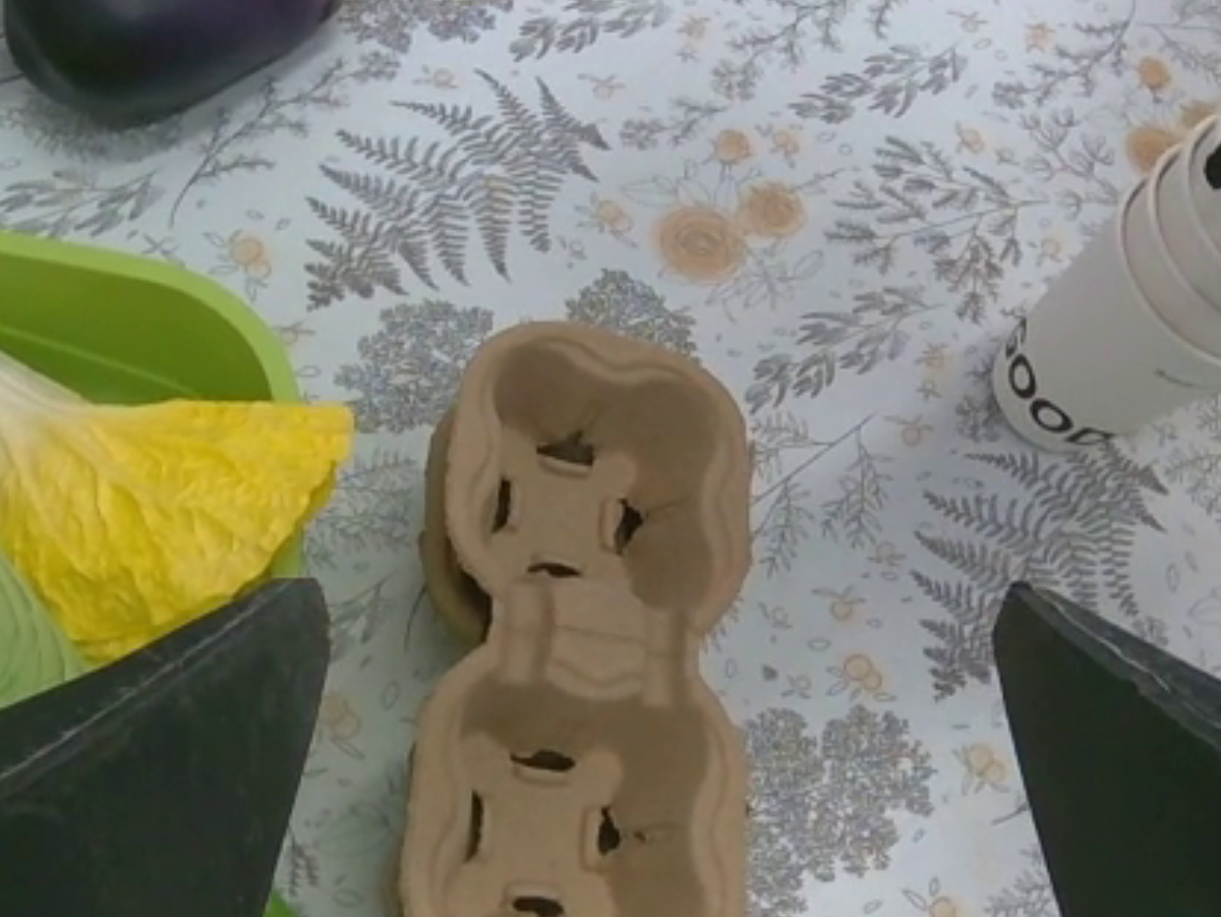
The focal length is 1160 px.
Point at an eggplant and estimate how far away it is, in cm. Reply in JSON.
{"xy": [137, 10], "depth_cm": 43.5}
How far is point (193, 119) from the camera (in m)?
0.49
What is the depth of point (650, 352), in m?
0.40
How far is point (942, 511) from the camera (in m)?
0.50
